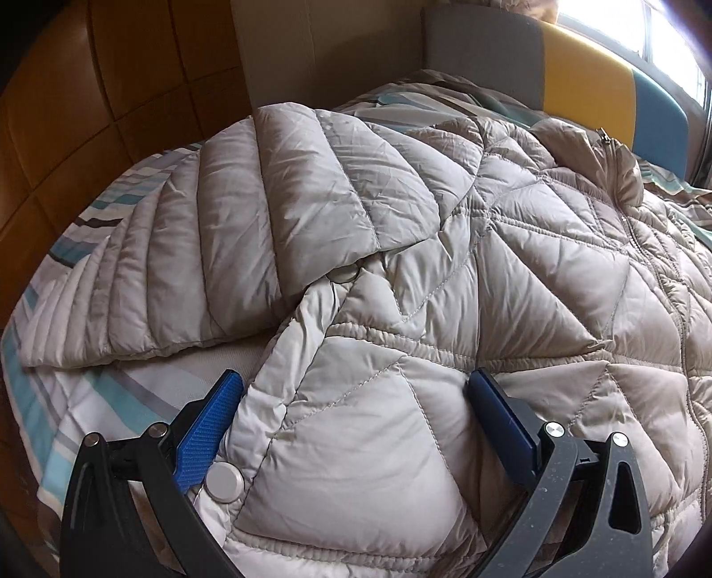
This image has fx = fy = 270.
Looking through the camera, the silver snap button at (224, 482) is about 6.5 centimeters away.
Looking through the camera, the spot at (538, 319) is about 9.3 centimeters away.
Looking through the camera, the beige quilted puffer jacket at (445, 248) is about 12.0 centimeters away.
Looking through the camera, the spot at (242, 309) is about 12.7 centimeters away.
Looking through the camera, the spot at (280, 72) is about 100.5 centimeters away.
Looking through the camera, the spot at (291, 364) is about 9.6 centimeters away.
